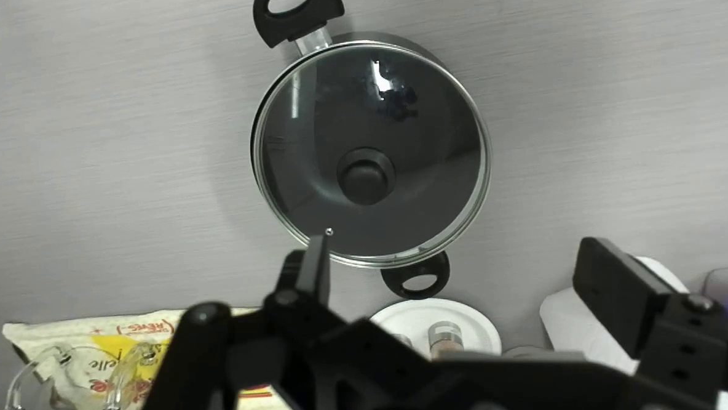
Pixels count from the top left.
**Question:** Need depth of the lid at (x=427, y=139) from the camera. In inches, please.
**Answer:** 17.8 in

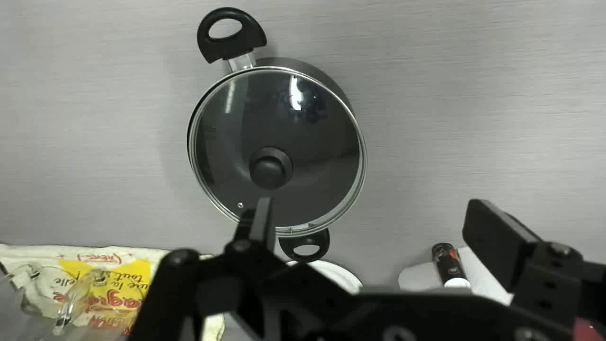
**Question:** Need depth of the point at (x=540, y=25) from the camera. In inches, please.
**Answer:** 18.2 in

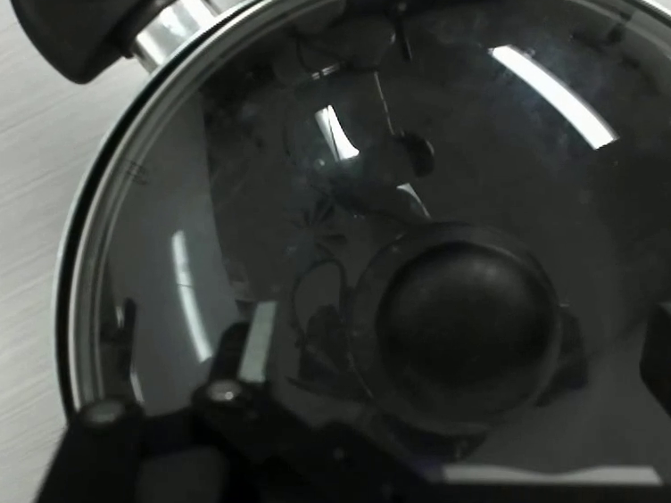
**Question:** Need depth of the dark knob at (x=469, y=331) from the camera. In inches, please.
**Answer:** 6.3 in

